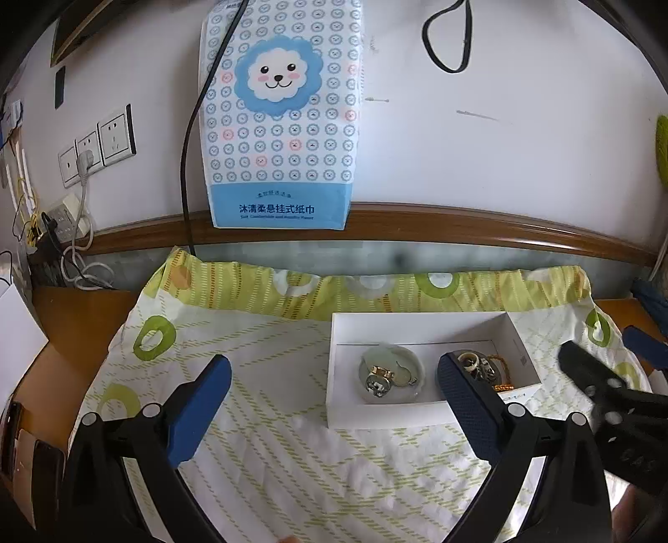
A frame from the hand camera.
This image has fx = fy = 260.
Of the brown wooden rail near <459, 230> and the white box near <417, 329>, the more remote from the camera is the brown wooden rail.
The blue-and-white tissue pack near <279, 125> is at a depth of 7.6 inches.
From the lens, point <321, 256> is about 13.4 inches away.
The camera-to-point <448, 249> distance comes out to 13.5 inches.
